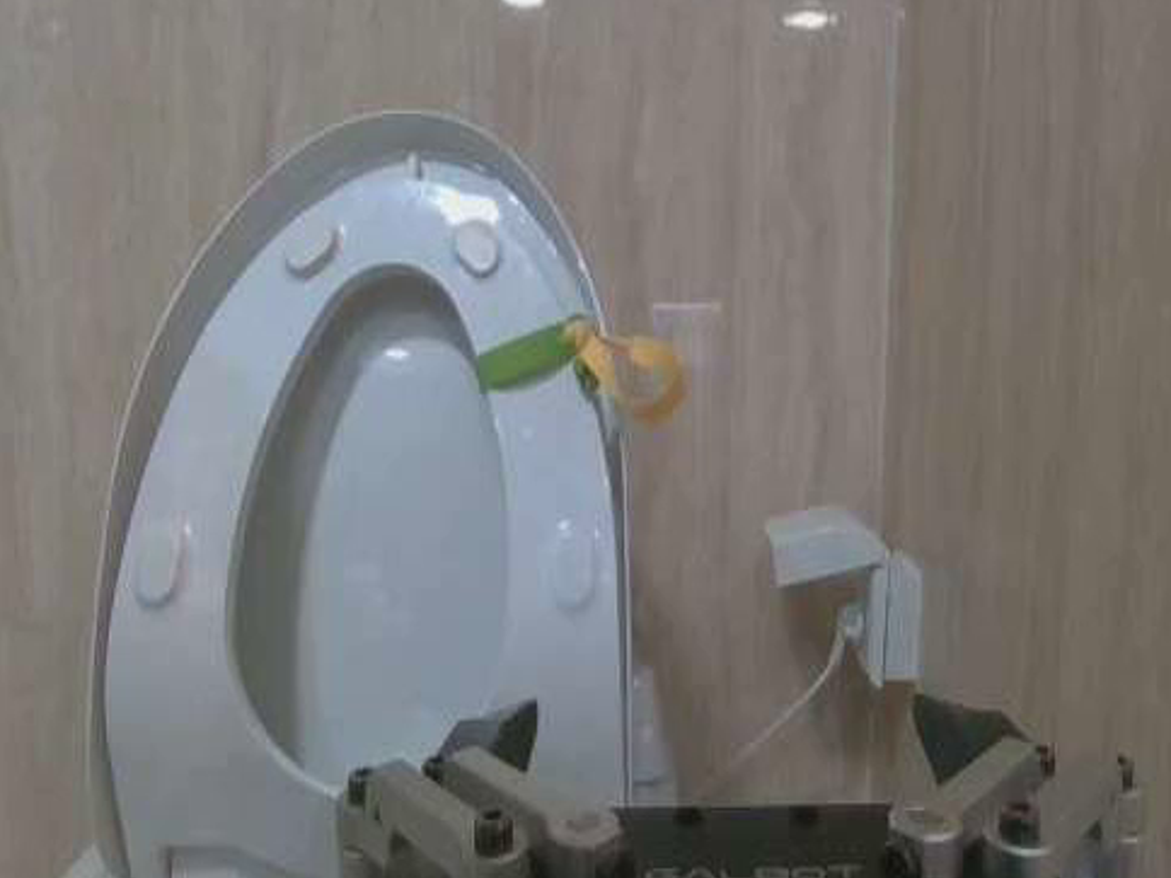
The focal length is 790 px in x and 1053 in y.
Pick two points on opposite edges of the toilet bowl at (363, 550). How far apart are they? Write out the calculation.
True size ≈ 38.1 cm
Opposite edges: (103, 558), (623, 543)
Apparent size = √((623 - 103)² + (558 - 543)²) = 520 px
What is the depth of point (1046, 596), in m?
0.589
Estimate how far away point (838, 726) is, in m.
1.008
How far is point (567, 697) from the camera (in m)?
0.585
